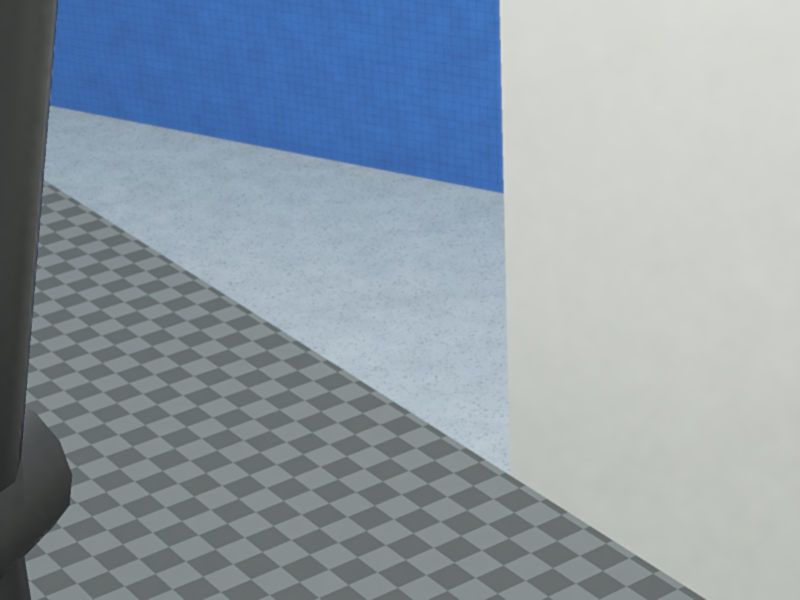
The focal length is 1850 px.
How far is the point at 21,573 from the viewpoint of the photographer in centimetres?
86.9

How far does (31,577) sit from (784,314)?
26.30 inches

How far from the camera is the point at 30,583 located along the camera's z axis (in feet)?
3.723

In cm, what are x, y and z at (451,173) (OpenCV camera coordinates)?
(11.0, -26.9, 393.8)

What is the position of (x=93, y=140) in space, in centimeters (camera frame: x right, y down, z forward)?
(-71.0, -37.0, 428.7)

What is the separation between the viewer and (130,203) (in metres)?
3.926

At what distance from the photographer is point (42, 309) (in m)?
1.491

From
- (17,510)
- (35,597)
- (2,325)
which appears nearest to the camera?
(2,325)

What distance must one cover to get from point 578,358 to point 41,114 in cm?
88.5

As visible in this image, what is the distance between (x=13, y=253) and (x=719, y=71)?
793mm

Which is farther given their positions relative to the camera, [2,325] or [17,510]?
[17,510]

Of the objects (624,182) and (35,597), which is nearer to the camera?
(35,597)

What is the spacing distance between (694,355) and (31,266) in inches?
33.75

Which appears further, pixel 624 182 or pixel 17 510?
pixel 624 182

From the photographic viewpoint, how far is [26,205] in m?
0.763

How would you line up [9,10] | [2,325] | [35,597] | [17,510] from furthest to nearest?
[35,597] → [17,510] → [2,325] → [9,10]

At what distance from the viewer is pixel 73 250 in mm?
1596

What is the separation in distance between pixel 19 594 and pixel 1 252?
0.189 metres

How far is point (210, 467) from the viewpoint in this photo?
1.252 metres

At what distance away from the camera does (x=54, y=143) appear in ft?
14.042

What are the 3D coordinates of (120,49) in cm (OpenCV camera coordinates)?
(-65.3, -58.5, 432.2)

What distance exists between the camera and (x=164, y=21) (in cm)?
421.3

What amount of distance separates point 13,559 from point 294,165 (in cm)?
326.6
